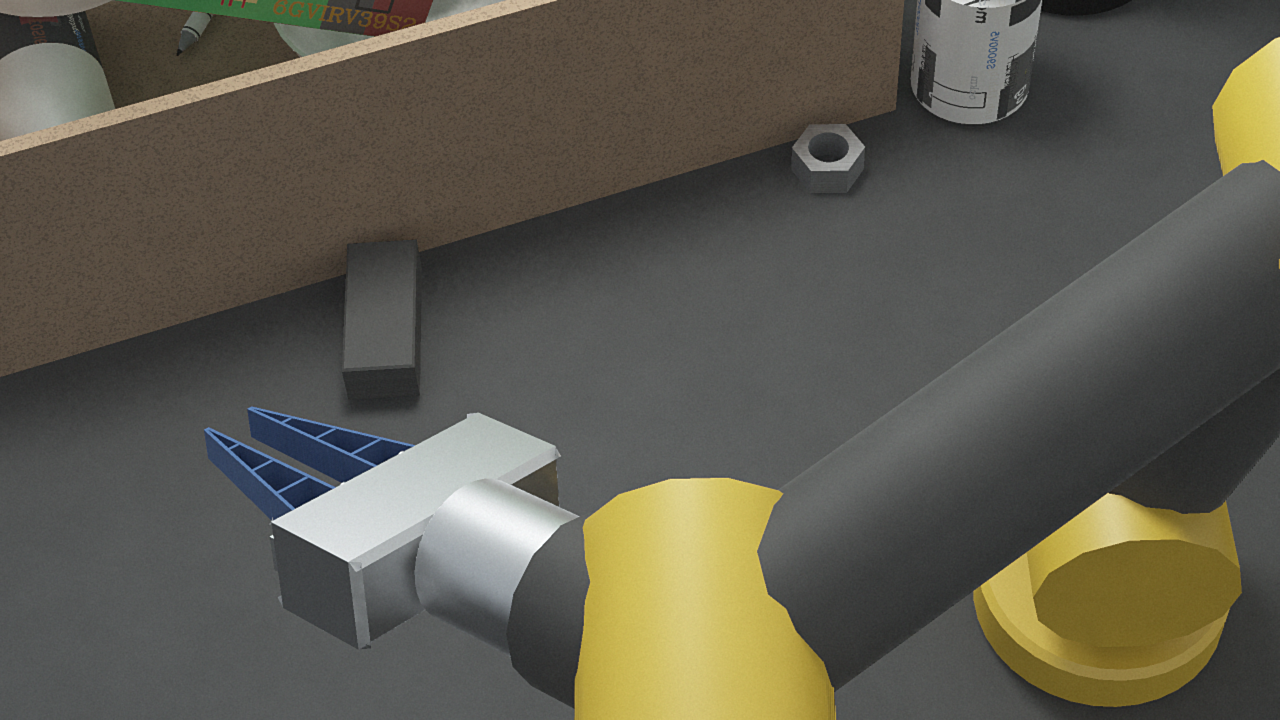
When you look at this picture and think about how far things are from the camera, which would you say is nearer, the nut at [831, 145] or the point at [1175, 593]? the point at [1175, 593]
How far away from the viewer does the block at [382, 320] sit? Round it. about 1.3 m
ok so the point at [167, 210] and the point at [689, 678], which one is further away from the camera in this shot the point at [167, 210]
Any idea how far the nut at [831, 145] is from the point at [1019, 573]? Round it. about 0.3 m
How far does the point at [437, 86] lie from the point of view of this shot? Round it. about 1.2 m
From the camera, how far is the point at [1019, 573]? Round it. about 1.1 m
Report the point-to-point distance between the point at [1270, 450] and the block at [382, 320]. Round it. about 0.5 m
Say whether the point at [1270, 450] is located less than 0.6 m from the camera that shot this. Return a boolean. false
